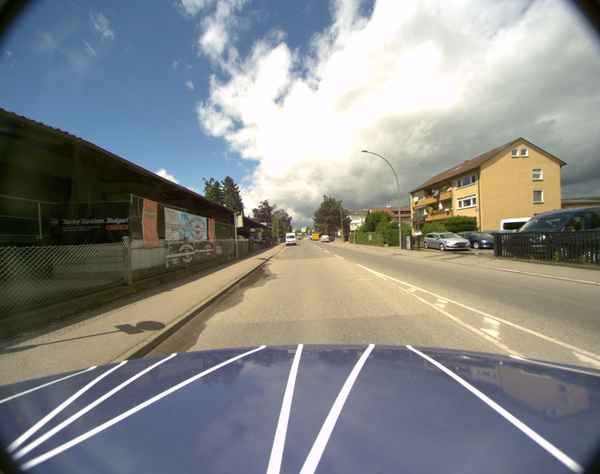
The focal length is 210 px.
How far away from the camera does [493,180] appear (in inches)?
986

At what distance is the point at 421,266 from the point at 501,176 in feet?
79.7

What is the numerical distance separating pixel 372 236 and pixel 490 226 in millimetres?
13309

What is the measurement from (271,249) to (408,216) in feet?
170

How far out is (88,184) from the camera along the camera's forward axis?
9827mm

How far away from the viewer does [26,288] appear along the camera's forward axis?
633cm

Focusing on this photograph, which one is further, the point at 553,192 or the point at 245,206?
the point at 245,206

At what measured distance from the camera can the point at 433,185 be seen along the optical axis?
3377 cm

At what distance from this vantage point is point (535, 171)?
999 inches

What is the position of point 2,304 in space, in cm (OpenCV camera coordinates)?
(-696, 150, 491)

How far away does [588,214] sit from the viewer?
9.81 m

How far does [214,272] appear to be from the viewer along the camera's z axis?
10.2 meters

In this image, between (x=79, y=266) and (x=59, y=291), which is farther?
(x=79, y=266)

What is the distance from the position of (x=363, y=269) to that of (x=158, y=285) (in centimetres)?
824

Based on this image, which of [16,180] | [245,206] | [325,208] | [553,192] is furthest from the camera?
[245,206]

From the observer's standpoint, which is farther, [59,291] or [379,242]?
[379,242]

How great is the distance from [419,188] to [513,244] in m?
31.4

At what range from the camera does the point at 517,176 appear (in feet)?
82.5

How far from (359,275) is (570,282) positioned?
635cm

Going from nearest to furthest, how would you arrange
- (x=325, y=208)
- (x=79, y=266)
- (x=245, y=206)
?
(x=79, y=266), (x=325, y=208), (x=245, y=206)

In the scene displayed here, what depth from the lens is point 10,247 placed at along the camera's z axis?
5903 millimetres

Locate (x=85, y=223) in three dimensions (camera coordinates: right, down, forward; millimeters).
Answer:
(-6792, -501, 6620)

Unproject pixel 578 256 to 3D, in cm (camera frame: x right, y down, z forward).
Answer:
(1157, 72, 879)
